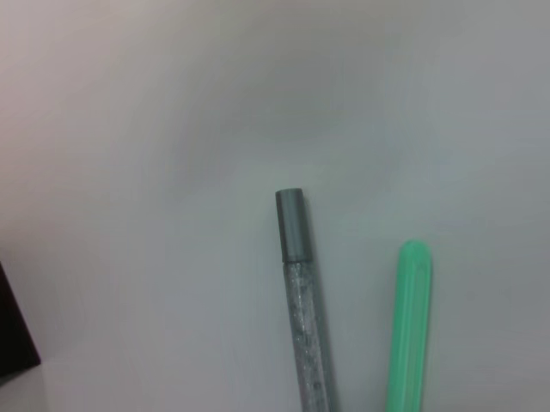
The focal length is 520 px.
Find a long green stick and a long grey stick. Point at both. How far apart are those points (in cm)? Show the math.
Long green stick: pixel (408, 326), depth ≈ 21.3 cm
Long grey stick: pixel (301, 293), depth ≈ 22.4 cm
Offset across the image ≈ 4.4 cm
Depth offset = 22.4 - 21.3 = 1.1 cm
Straight-line distance = √(offset across the image² + depth offset²) = √(4.4² + 1.1²) = 4.5 cm
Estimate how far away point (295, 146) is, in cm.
24.2
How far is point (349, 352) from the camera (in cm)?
22.9
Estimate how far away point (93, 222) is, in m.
0.267
